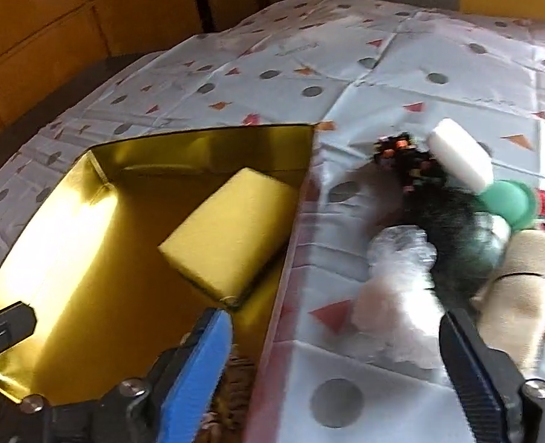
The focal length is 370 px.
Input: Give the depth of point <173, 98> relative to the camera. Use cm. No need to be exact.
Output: 54 cm from the camera.
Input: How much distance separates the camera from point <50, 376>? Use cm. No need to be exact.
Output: 25 cm from the camera.
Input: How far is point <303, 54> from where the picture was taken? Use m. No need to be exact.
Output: Close to 0.54 m.
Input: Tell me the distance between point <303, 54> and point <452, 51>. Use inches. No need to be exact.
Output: It's about 9 in.
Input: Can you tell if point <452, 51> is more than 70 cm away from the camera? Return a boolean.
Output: False
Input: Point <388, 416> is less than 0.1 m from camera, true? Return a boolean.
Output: False
